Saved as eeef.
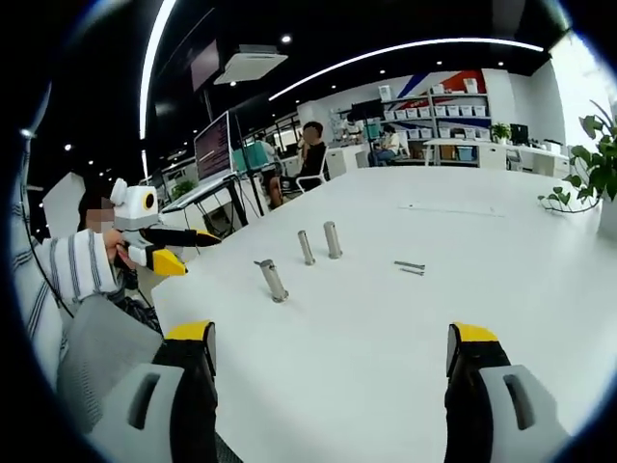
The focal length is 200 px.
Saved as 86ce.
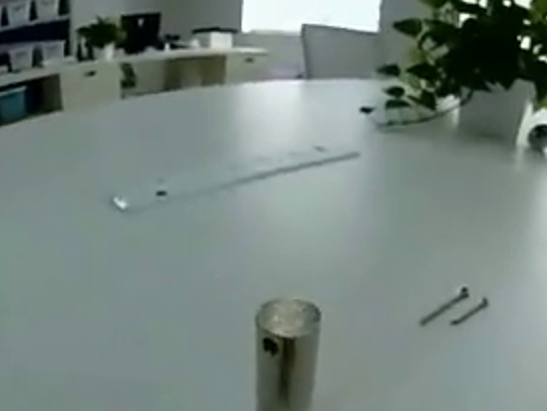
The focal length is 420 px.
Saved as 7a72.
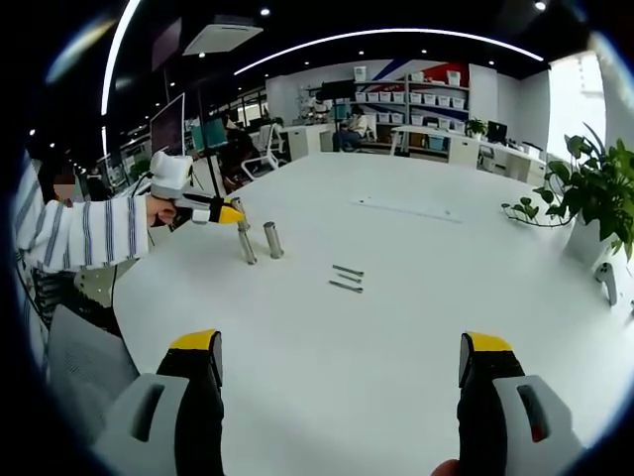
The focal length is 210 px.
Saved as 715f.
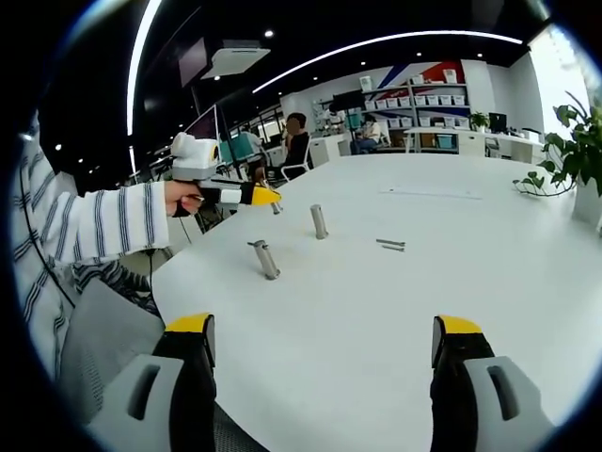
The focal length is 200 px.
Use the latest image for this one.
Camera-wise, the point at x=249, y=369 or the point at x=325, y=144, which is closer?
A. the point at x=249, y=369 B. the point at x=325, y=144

A

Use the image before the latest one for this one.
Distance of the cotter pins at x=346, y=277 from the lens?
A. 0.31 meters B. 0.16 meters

A

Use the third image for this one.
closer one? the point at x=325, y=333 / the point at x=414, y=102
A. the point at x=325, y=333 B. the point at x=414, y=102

A

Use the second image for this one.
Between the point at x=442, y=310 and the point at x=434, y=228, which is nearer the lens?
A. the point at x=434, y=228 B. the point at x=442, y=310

B

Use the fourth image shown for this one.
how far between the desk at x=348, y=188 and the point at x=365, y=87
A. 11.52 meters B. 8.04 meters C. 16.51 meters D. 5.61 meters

D

